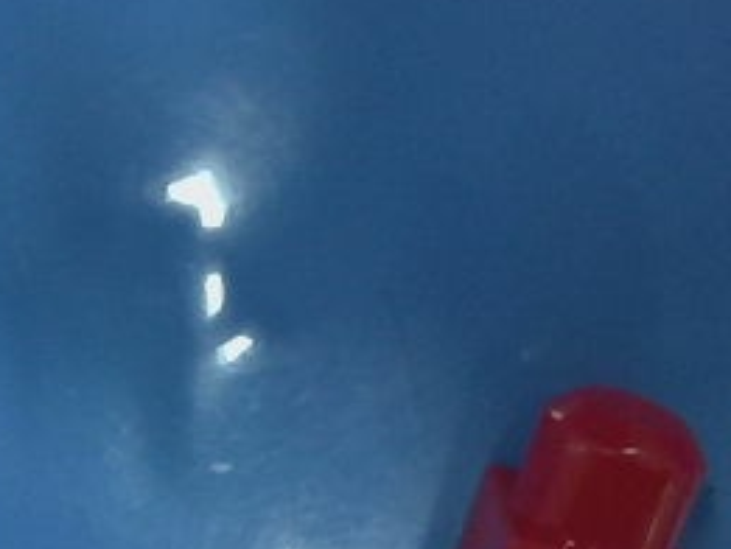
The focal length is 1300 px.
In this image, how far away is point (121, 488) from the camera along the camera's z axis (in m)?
0.214

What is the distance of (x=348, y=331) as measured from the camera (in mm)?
211

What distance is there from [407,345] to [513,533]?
38 mm

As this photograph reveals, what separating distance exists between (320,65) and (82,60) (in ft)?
0.120

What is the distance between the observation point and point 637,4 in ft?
0.661

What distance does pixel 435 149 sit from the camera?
0.205 meters

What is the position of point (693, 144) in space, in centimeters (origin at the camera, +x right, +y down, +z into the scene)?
(5.1, -2.0, 20.6)

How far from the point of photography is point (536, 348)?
21.3 cm

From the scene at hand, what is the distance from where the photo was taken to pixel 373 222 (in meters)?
0.207

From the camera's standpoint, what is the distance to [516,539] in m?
0.188

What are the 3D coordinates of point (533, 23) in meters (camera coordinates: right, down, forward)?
(0.026, -0.038, 0.202)

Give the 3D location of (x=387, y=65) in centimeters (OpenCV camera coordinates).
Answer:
(0.3, -3.2, 20.2)

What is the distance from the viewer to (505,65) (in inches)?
7.98

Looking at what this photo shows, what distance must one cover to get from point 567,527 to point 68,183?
9.3cm

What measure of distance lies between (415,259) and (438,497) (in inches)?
1.62

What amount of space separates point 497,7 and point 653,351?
6.1 cm

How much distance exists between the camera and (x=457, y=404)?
8.44 inches

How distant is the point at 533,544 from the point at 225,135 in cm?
7.8
